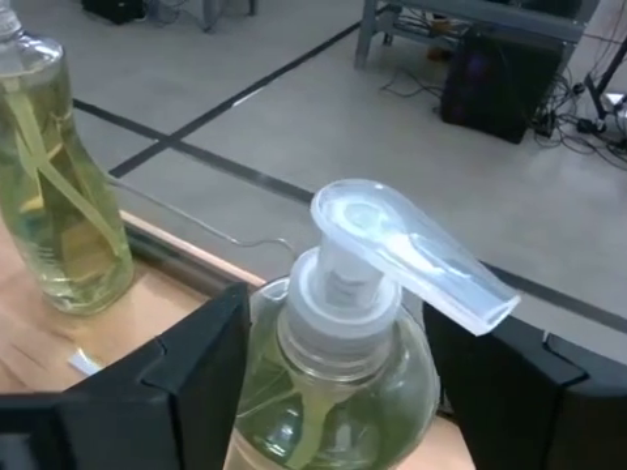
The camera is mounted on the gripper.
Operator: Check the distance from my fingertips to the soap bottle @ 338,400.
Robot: 2.3 centimeters, roughly.
